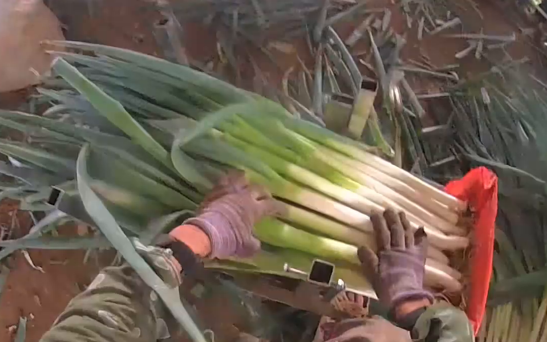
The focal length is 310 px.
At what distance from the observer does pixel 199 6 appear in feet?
3.887

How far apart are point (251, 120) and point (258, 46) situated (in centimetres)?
66.4

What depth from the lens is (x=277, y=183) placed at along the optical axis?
1.622ft

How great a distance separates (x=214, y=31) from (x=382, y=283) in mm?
1061

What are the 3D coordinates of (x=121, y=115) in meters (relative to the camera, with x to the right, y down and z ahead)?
(-0.246, -0.100, 0.466)

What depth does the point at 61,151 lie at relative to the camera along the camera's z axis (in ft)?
1.502

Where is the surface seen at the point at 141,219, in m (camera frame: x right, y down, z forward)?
(-0.198, 0.069, 0.434)

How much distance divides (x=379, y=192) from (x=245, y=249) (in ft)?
0.864

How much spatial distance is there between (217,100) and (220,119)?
0.039m

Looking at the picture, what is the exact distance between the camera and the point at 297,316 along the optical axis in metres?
0.675

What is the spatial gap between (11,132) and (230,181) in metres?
0.502

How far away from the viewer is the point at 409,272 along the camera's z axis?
1.407ft

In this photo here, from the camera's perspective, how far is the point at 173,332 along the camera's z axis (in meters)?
0.670

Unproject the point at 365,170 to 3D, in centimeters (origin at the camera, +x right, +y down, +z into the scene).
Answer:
(16.2, -0.5, 53.7)

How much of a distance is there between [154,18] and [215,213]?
3.759 feet

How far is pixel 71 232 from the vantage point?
0.713m

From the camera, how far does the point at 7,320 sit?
0.688m

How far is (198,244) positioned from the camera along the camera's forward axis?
0.349m
